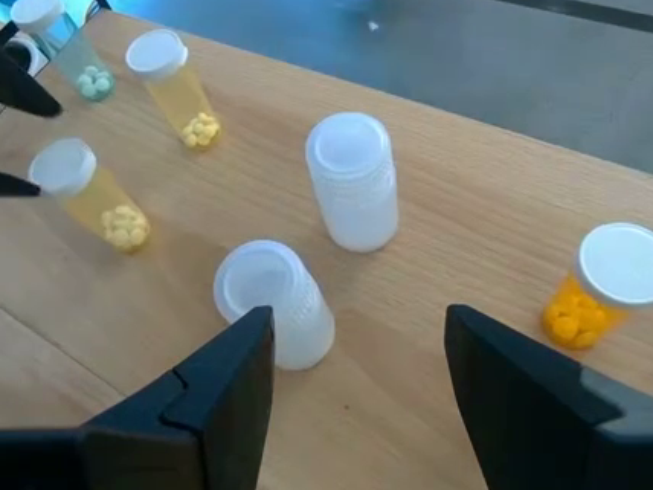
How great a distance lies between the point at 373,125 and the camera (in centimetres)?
18.4

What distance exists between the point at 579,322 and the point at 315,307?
10.1 centimetres

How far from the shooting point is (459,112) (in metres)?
1.47

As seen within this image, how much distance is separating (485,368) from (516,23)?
5.842 feet

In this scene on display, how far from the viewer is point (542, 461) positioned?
0.07 m

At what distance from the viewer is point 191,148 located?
0.27m

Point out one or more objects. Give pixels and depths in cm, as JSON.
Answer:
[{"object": "orange bottle", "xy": [609, 277], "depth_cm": 14.6}, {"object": "white bottle", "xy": [299, 319], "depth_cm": 17.0}]

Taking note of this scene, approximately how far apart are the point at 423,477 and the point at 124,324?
0.15 metres

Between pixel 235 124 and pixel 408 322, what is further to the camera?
pixel 235 124

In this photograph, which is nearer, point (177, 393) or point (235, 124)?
point (177, 393)

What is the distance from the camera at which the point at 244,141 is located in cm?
26.5

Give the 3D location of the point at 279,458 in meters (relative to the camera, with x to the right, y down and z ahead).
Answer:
(-0.018, 0.085, 0.196)

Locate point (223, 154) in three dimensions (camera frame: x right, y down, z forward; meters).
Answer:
(-0.055, -0.048, 0.263)

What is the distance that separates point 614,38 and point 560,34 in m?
0.15

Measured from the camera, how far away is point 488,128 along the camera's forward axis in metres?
0.25

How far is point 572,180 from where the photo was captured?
0.23m

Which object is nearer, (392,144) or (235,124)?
(392,144)

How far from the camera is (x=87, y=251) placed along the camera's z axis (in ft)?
0.82
